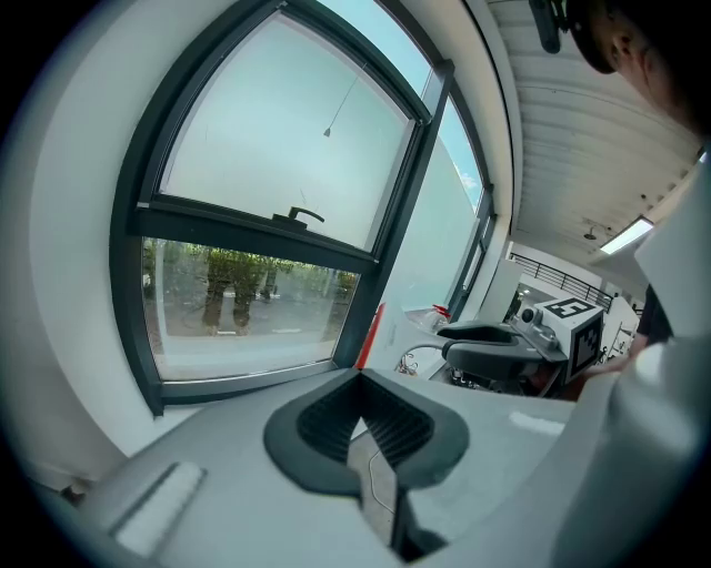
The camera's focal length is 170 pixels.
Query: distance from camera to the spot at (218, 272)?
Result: 46.6cm
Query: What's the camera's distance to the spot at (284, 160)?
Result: 43.1cm
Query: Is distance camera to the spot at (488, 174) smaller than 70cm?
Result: No
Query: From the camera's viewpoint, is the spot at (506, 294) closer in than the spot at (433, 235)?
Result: No
